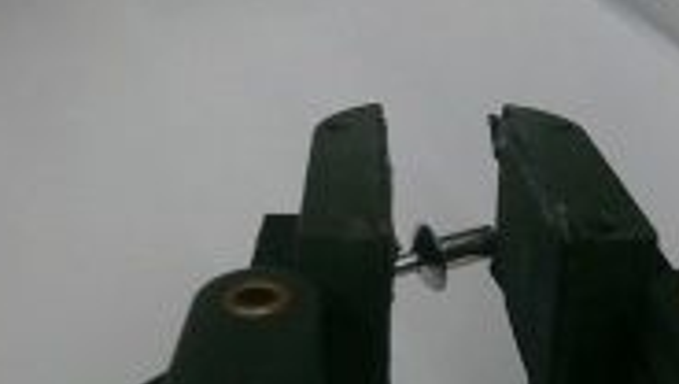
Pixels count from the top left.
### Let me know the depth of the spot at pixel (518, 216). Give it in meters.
0.091 m

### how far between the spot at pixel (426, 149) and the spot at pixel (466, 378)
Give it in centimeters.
5.0 cm

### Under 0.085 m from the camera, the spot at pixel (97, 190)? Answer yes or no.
no

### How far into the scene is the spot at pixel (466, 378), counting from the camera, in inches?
5.8 in

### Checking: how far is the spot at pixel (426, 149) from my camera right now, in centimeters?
17.3 cm

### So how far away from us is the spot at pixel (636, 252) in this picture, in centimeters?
7.3 cm

